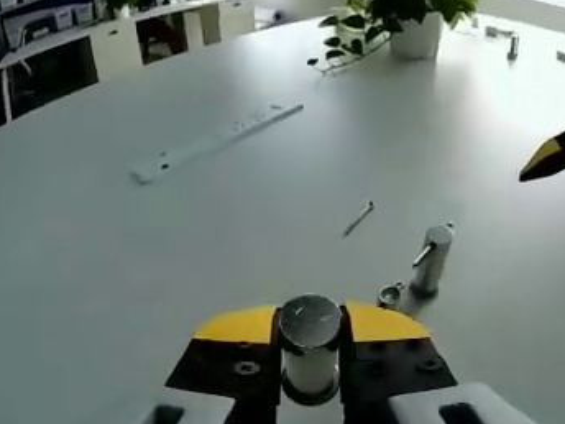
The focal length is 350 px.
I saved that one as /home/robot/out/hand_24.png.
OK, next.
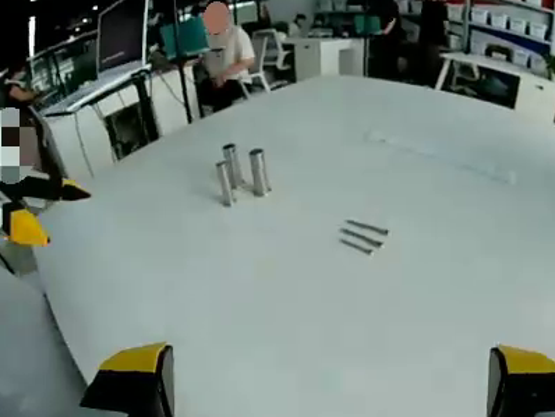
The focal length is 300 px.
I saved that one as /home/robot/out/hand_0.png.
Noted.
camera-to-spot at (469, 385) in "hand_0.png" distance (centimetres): 16.8
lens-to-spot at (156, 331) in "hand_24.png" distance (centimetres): 25.7
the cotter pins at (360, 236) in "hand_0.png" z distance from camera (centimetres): 32.7
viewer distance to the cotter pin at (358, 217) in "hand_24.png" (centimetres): 34.0
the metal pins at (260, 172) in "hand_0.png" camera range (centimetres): 39.6
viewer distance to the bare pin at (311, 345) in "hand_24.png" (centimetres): 9.9
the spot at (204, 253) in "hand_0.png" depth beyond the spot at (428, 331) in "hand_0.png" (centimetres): 12.0
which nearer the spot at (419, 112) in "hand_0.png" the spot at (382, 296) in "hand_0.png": spot at (382, 296) in "hand_0.png"
